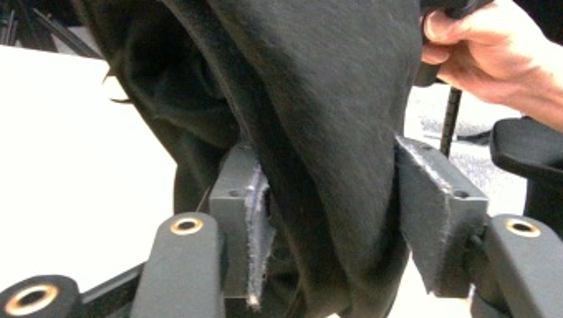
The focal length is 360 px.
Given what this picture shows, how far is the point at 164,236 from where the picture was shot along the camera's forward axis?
68 millimetres

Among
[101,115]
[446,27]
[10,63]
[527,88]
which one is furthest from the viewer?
[10,63]

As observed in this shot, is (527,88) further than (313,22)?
Yes

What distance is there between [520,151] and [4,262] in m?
0.486

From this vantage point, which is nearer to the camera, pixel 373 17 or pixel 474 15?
pixel 373 17

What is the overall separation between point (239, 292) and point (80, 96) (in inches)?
16.73

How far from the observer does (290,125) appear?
9.2 centimetres

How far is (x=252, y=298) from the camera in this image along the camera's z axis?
0.079 meters

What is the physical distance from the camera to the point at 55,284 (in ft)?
0.184

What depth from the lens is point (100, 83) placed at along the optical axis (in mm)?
446

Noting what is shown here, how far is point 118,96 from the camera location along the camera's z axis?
16.93 inches

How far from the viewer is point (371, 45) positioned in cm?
9.6

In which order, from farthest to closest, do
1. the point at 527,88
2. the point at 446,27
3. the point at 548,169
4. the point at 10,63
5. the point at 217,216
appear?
the point at 10,63
the point at 548,169
the point at 527,88
the point at 446,27
the point at 217,216

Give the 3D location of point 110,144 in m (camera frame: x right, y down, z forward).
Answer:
(-0.176, -0.015, 0.378)

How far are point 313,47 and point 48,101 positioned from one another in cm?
42.7

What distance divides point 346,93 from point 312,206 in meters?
0.031

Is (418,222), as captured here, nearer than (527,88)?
Yes

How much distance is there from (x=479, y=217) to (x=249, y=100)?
6.1 centimetres

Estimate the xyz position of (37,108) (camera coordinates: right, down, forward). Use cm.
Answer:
(-26.8, -5.6, 40.5)

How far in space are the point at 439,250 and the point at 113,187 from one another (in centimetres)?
32.7

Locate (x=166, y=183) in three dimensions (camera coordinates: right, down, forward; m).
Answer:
(-0.110, 0.023, 0.351)

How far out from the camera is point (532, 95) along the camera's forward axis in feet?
0.885

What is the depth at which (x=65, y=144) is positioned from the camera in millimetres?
373
